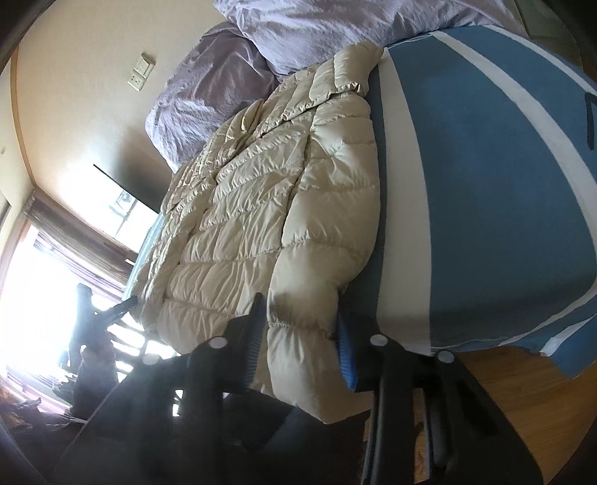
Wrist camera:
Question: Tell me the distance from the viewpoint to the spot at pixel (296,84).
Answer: In this image, the depth of the spot at pixel (296,84) is roughly 38.8 centimetres.

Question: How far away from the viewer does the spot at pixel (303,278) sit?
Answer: From the viewpoint of this photo, the spot at pixel (303,278) is 12.4 centimetres away.

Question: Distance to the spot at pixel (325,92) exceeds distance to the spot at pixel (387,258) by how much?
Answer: The additional distance from the camera to the spot at pixel (325,92), beyond the spot at pixel (387,258), is 9.4 centimetres.

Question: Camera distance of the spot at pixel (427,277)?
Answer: As far as I can tell, the spot at pixel (427,277) is 10.6 centimetres from the camera.

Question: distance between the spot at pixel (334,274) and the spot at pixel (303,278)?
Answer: The distance of the spot at pixel (334,274) from the spot at pixel (303,278) is about 1.7 centimetres.

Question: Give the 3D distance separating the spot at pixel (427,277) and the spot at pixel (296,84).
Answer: From the spot at pixel (427,277) to the spot at pixel (296,84) it is 45.0 centimetres.

